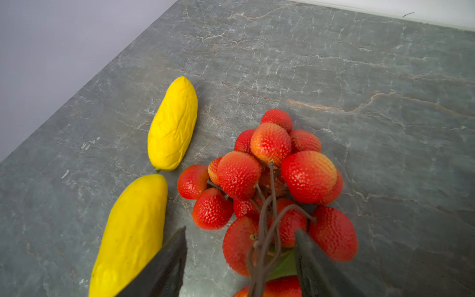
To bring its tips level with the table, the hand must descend nine centimetres.
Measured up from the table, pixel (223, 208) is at three centimetres.
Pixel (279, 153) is six centimetres above the table.
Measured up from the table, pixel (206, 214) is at three centimetres.
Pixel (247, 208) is four centimetres above the table.
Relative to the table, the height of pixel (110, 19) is three centimetres.
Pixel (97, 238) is zero centimetres above the table.
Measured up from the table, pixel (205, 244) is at zero centimetres.
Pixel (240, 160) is seven centimetres above the table.
